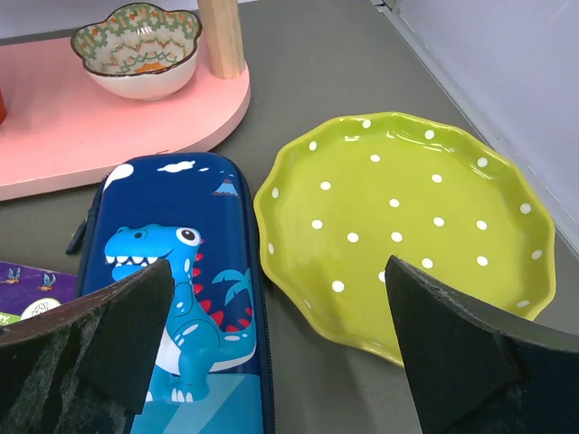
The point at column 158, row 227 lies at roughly 8.1 inches from the camera.
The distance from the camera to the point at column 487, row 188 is 10.5 inches.
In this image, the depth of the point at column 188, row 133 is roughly 10.7 inches.
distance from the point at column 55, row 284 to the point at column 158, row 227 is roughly 3.0 inches
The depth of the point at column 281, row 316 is 8.7 inches.
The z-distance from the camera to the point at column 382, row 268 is 9.1 inches.
